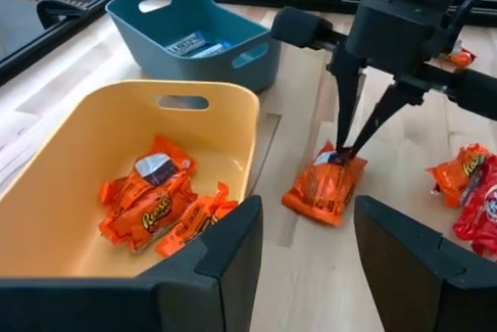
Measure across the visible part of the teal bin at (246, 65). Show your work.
Physical span ≈ 18.9 cm
Opposite edges: (113, 19), (278, 42)
Apparent span = sqrt((278 - 113)^2 + (42 - 19)^2) = 167 px
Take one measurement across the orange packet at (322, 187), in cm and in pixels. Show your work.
Physical span ≈ 6.1 cm
Opposite edges: (309, 215), (339, 154)
Apparent span = sqrt((339 - 309)^2 + (215 - 154)^2) = 68 px
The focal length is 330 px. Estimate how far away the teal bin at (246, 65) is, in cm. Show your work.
Depth = focal length * physical span / apparent span = 330 * 18.9 / 167 = 37.3 cm
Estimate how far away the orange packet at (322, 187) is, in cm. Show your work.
Depth = focal length * physical span / apparent span = 330 * 6.1 / 68 = 29.6 cm
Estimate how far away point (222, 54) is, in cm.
31.1
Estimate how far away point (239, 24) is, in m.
0.436
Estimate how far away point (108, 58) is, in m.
0.458
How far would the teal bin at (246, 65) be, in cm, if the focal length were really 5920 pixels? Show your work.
Depth = focal length * physical span / apparent span = 5920 * 18.9 / 167 = 670.0 cm
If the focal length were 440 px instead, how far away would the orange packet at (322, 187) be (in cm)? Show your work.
Depth = focal length * physical span / apparent span = 440 * 6.1 / 68 = 39.5 cm
